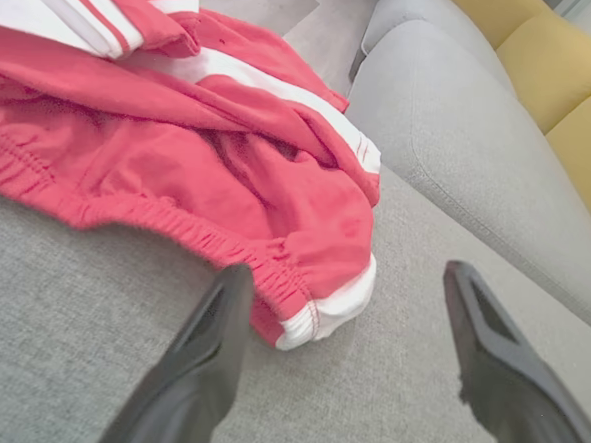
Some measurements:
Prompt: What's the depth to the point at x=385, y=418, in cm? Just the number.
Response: 20.7

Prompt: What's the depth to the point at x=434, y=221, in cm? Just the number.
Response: 39.2

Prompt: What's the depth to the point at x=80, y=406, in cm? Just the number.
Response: 14.7

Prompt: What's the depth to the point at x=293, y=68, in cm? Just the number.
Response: 32.6

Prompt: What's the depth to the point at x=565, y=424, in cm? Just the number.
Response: 6.4

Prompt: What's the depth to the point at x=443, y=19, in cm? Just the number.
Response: 176.2

